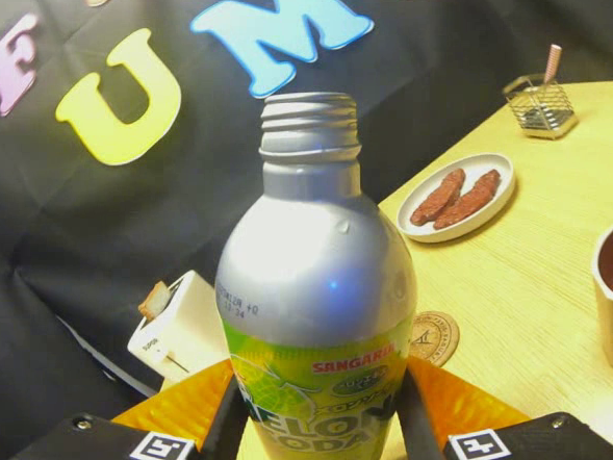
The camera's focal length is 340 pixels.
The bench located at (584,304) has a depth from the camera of 0.215 m.
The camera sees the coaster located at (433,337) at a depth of 0.314 m.
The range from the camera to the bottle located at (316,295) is 0.083 m.
